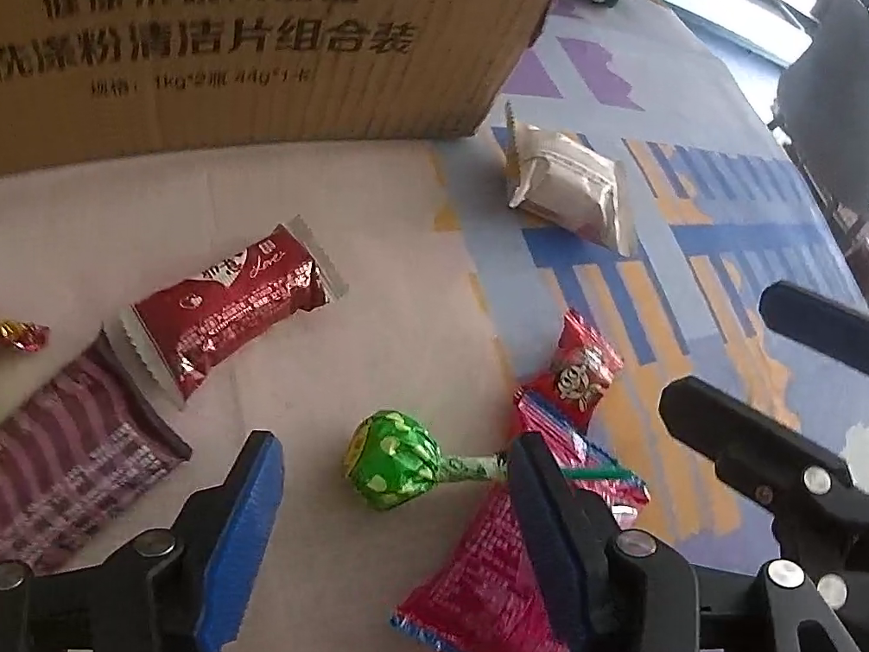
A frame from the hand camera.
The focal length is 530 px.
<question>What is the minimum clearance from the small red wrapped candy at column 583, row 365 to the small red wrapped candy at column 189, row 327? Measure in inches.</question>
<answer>2.5 inches</answer>
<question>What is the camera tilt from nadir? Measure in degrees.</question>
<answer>31 deg</answer>
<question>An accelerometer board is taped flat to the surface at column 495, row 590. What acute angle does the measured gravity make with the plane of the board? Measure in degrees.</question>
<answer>85 deg</answer>
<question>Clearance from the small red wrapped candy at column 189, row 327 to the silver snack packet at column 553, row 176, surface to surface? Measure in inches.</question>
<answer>2.8 inches</answer>
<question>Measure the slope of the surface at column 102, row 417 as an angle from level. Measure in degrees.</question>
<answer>6 deg</answer>
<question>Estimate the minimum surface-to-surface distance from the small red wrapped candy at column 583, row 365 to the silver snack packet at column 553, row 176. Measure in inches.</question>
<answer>1.4 inches</answer>
